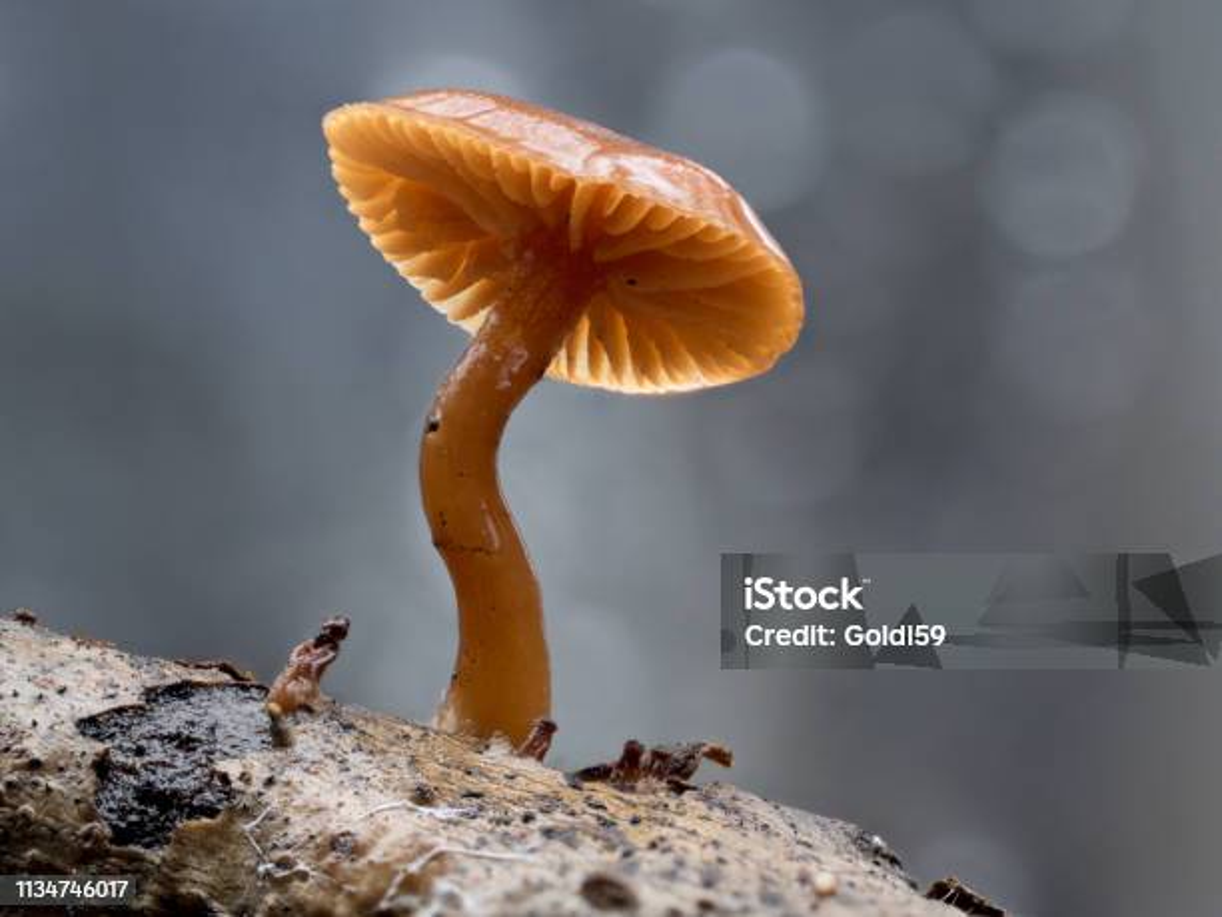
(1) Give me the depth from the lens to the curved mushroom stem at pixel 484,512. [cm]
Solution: 10.6 centimeters, roughly.
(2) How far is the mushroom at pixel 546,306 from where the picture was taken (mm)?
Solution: Maybe 110 millimeters.
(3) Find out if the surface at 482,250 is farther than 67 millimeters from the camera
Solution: yes
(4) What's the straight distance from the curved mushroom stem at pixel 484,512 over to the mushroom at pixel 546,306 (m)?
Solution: Around 0.014 meters, point to point.
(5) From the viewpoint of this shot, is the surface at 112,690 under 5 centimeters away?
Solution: no
